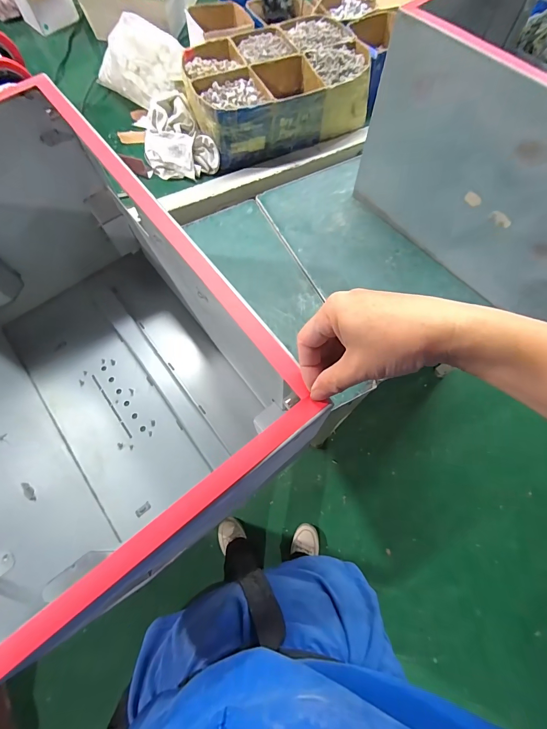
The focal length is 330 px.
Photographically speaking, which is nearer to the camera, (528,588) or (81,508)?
(81,508)

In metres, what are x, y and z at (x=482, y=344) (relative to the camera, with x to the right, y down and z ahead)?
(0.109, -0.010, 0.174)

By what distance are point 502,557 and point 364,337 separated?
132.7 cm

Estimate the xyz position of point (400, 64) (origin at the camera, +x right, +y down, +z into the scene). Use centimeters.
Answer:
(19.4, -45.9, 51.3)

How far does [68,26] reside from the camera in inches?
40.75

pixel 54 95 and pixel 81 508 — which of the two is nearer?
pixel 54 95

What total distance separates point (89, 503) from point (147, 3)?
4.146 ft

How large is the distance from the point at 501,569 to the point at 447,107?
4.319 feet

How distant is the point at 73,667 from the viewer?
3.455 ft

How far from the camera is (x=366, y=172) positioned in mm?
675

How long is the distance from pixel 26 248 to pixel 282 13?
872 millimetres

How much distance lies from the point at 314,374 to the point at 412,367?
2.96 inches

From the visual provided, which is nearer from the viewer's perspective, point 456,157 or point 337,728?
point 337,728

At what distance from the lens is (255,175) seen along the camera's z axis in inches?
30.41

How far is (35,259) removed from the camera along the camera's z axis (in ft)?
1.882

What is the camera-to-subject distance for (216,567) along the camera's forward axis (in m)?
1.154

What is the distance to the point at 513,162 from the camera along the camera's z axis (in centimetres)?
48.1

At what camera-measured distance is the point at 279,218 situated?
2.418ft

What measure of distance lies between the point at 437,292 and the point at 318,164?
41.4 cm

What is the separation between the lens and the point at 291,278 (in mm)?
674

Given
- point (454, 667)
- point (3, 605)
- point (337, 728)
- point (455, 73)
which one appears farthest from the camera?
point (454, 667)

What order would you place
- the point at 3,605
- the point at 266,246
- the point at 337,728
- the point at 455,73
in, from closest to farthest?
the point at 337,728, the point at 3,605, the point at 455,73, the point at 266,246

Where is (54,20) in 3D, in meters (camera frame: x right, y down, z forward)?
(-0.661, -1.038, 1.010)
